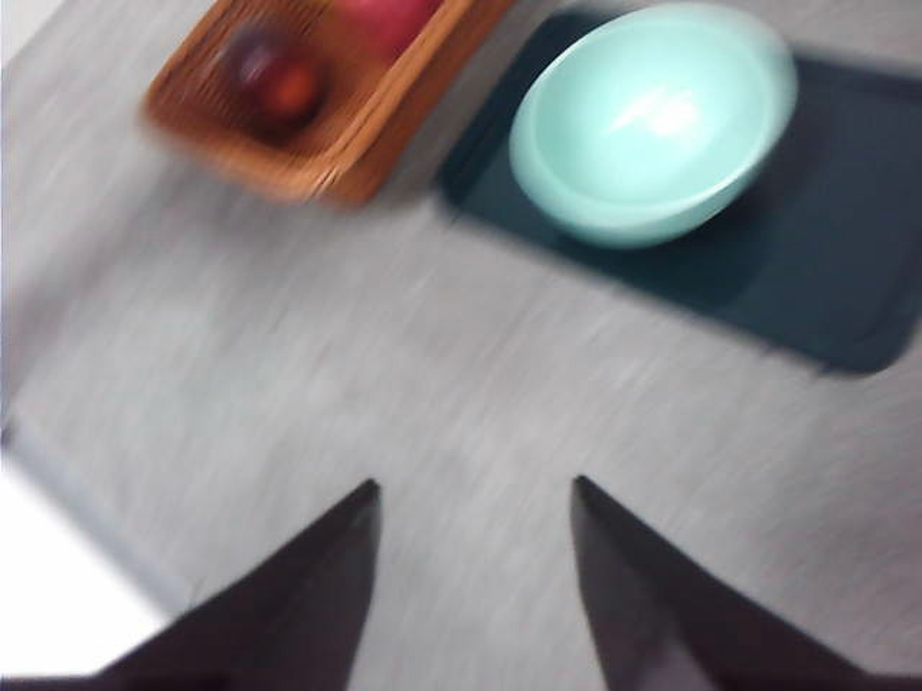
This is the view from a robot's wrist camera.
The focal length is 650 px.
From the teal bowl at column 651, row 123, is the gripper toward the left or right edge of the image?
(A) right
(B) left
(B)
Pick left or right: which side of the black tray at column 808, row 265 is the hand on in the photo?
(A) left
(B) right
(A)
Regarding the picture, is the teal bowl at column 651, row 123 down or up from the black tray at column 808, row 265?
(A) down
(B) up
(B)
Does a forward move of 0.5 m leave the gripper's fingertips short of the teal bowl at column 651, row 123?
(A) No
(B) Yes
(A)
